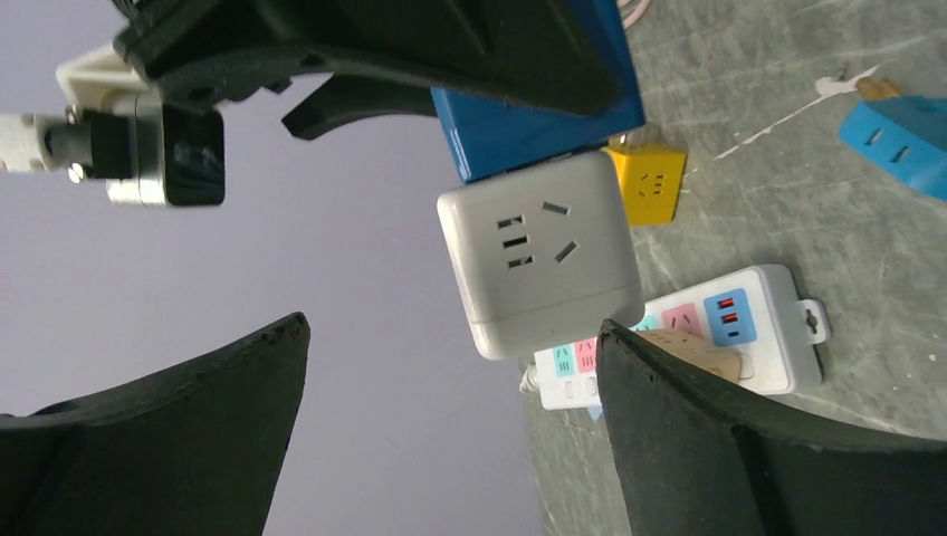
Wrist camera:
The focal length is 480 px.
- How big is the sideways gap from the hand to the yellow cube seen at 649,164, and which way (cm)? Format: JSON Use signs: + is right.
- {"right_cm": 14.1}
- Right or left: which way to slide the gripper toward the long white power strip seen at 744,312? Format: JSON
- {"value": "right"}
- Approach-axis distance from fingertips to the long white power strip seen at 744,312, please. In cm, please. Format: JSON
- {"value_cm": 9.3}
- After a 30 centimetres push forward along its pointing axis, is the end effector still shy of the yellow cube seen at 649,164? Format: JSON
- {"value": false}
